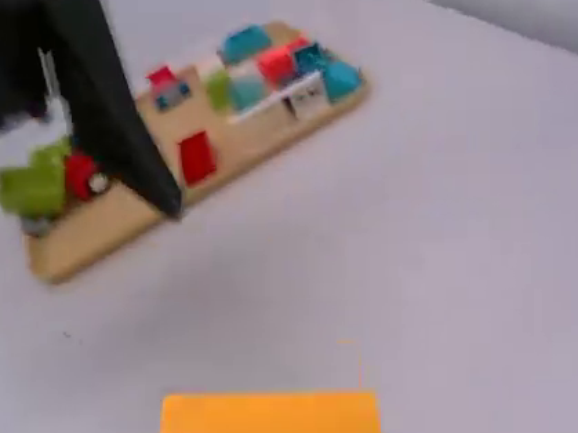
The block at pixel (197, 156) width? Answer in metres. 0.034m
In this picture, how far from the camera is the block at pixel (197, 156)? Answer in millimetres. 511mm
